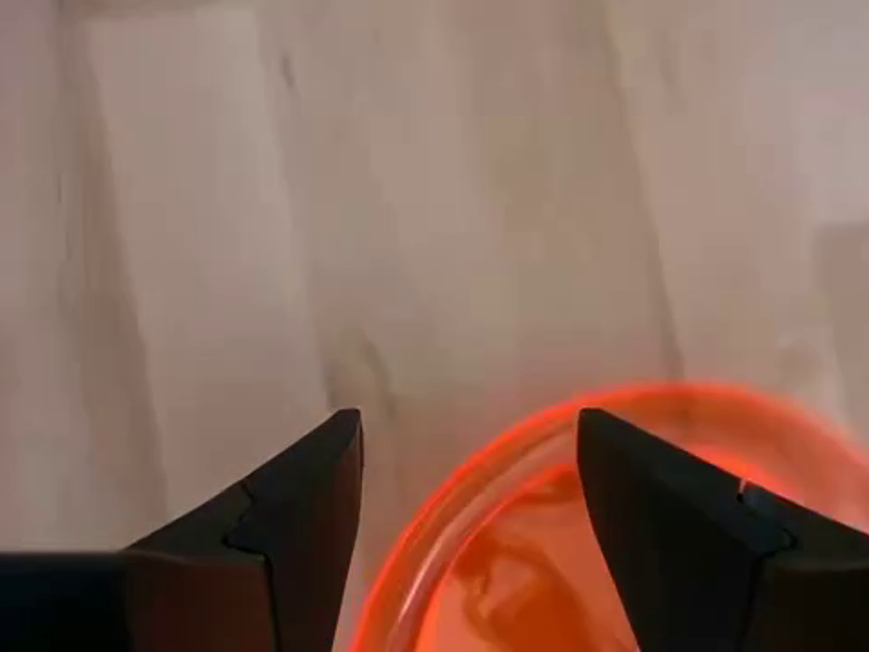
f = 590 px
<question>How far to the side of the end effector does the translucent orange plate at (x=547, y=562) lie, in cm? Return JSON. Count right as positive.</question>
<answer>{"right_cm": 2}</answer>
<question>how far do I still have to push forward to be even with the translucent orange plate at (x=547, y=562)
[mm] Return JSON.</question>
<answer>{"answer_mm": 19}</answer>
